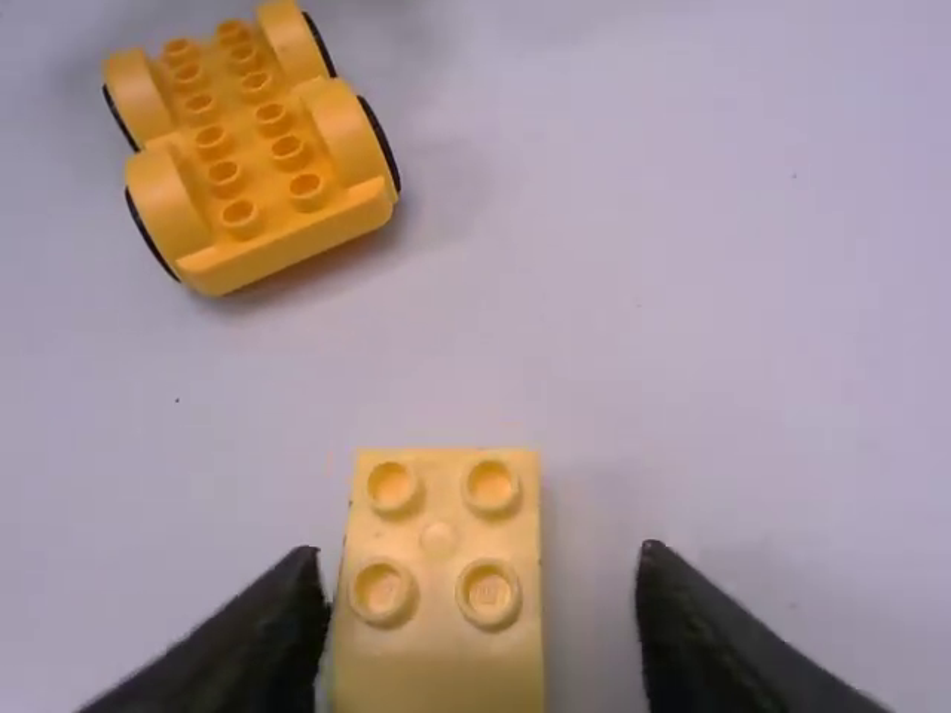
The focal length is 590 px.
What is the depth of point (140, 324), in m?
0.149
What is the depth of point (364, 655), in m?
0.081
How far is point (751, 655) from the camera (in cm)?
5.9
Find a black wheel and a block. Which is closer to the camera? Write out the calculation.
Black wheel: pixel (388, 152), depth ≈ 14.7 cm
Block: pixel (437, 609), depth ≈ 8.4 cm
Depths: 8.4 < 14.7
Closer to the camera: block
